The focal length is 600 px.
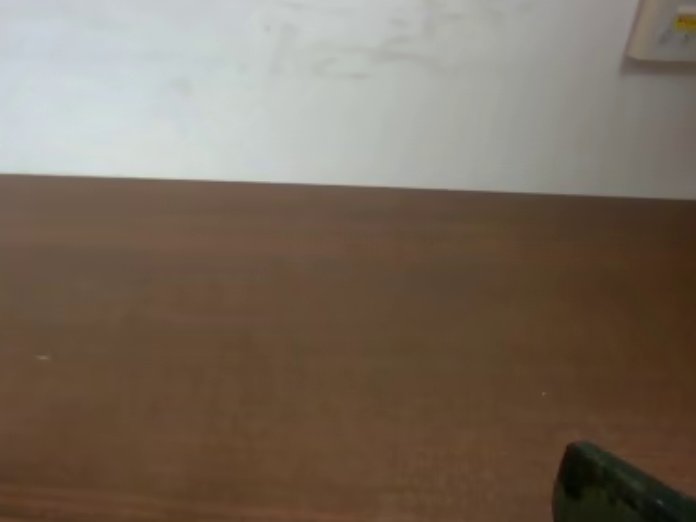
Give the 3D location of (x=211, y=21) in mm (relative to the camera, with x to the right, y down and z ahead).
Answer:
(-125, -220, 533)

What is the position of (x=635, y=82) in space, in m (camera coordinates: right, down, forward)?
(0.271, -0.171, 0.610)

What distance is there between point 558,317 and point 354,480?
224 millimetres

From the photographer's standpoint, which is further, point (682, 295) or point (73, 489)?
point (682, 295)

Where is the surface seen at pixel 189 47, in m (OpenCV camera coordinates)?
(-0.148, -0.200, 0.543)

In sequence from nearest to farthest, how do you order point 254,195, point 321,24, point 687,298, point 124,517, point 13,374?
point 124,517, point 13,374, point 687,298, point 321,24, point 254,195

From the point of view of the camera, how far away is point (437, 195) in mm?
640

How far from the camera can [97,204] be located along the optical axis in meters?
0.545

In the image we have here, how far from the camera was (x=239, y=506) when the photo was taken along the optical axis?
0.285 meters

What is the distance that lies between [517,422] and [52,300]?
31.7 cm

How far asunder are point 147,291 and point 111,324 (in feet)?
0.152

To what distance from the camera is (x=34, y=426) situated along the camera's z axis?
0.308 metres

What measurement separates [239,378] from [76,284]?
161 mm

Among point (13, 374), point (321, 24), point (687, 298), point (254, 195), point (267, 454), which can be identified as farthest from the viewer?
point (254, 195)

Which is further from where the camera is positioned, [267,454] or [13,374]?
[13,374]

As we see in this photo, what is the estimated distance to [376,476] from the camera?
31.3 cm

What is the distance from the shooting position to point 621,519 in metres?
0.084

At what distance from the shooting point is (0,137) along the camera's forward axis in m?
0.567

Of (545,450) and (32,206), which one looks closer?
(545,450)

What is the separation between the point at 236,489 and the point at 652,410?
0.826 ft

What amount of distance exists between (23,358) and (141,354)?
74mm

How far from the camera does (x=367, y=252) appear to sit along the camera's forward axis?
517mm

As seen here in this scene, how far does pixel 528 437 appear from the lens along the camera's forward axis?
0.350 m
